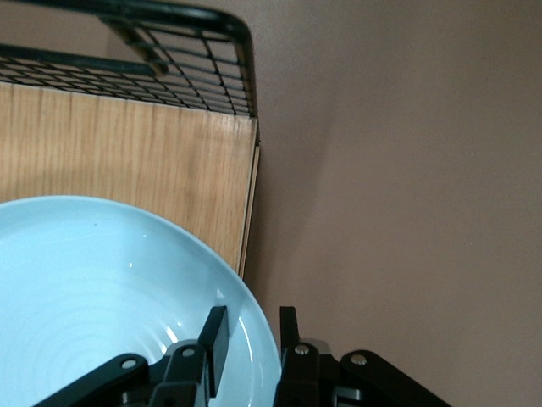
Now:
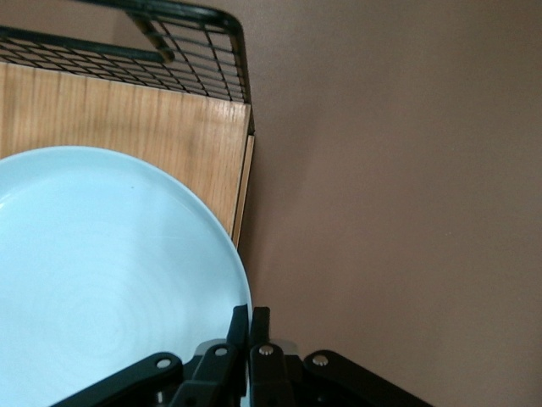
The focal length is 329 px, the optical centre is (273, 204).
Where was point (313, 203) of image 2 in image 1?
[324, 215]
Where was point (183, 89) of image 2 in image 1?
[181, 103]
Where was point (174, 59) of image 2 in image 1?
[168, 73]
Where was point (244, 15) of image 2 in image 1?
[246, 18]
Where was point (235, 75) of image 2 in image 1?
[241, 88]
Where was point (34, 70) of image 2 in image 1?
[12, 87]
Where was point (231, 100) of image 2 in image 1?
[235, 114]
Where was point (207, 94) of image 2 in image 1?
[208, 108]
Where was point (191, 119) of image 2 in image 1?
[191, 137]
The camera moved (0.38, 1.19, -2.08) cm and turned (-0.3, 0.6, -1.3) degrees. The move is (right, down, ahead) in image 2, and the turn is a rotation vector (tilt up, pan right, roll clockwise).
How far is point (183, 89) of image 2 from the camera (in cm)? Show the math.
In image 1: (181, 103)
Lens distortion: small
Corrected for the turn = (181, 103) rotated by (0.3, -0.6, 1.3) degrees = (179, 99)
Disparity in y = 99 − 89 = 10 px
Pixels from centre = 99 − 204 = -105 px
Depth = (focal length × move down − pixels from centre × move ahead) ÷ disparity = (329 × 1.19 − (-105) × (-2.08)) ÷ 10 = (391.51 − 218.4) ÷ 10 = 173.11 ÷ 10 = 17.3 cm
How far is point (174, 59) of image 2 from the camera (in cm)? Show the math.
In image 1: (168, 73)
Lens distortion: small
Corrected for the turn = (168, 73) rotated by (0.3, -0.6, 1.3) degrees = (167, 68)
Disparity in y = 68 − 59 = 9 px, too small to triangulate
Depth ≈ 12.7 cm
